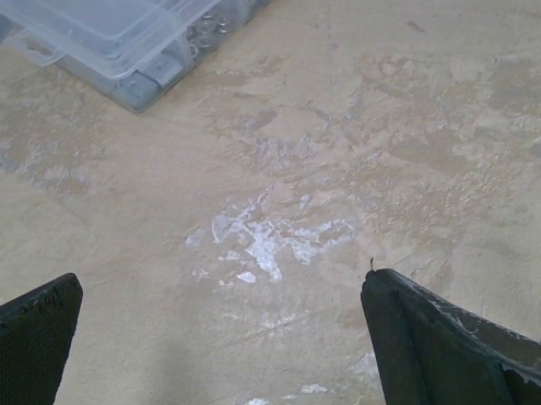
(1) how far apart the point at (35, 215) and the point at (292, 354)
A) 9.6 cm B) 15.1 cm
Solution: B)
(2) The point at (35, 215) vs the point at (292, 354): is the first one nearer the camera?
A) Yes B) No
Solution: B)
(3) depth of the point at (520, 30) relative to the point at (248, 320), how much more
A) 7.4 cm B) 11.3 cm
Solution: A)
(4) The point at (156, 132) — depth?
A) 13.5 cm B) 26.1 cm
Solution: B)
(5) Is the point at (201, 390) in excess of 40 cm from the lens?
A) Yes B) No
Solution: B)
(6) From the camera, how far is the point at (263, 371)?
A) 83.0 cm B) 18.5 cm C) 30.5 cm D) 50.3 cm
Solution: B)
